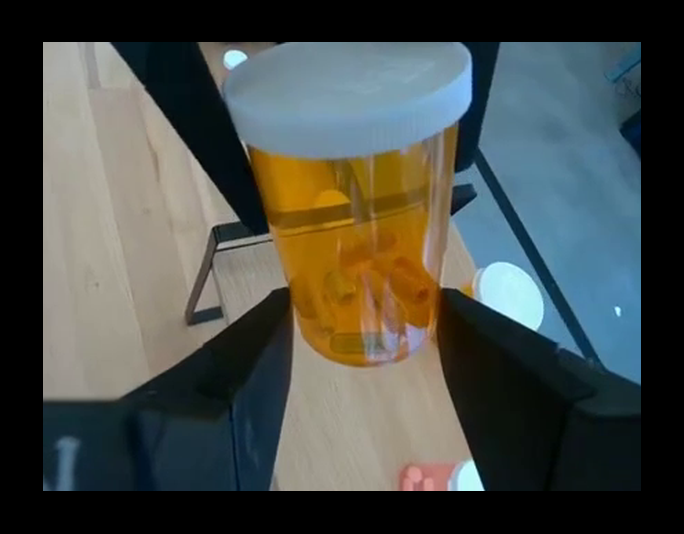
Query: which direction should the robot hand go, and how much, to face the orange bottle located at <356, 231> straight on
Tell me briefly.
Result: 0.4 centimeters to the left and 2.8 centimeters up should do it.
